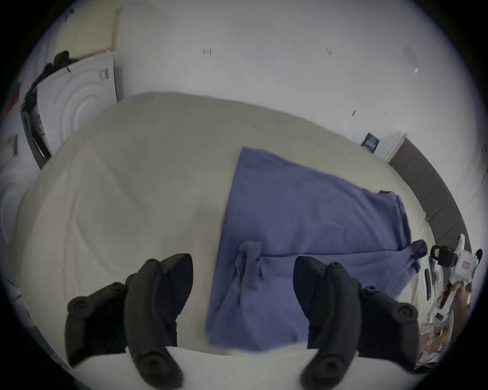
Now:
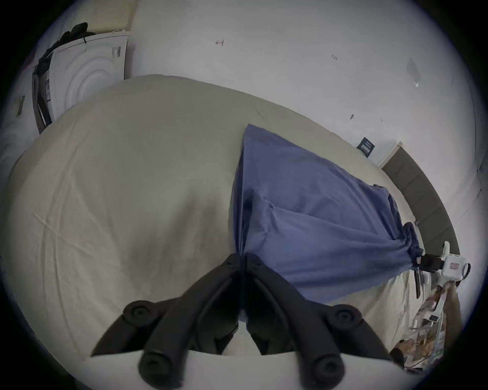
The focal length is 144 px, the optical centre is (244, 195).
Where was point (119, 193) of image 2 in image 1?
[132, 244]
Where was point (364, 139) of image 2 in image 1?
[369, 134]
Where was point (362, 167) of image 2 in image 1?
[366, 172]
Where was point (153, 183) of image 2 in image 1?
[159, 233]
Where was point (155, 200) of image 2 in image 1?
[163, 249]
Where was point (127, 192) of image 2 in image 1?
[139, 242]
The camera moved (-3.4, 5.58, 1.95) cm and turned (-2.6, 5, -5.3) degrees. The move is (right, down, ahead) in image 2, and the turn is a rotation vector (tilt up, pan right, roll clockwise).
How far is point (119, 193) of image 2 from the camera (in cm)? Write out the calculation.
Match in image 1: (132, 244)
Lens distortion: too large to triangulate
Estimated depth ≈ 14.6 cm
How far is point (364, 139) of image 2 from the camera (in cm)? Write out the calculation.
Match in image 1: (369, 134)
Lens distortion: too large to triangulate
Estimated depth ≈ 83.4 cm
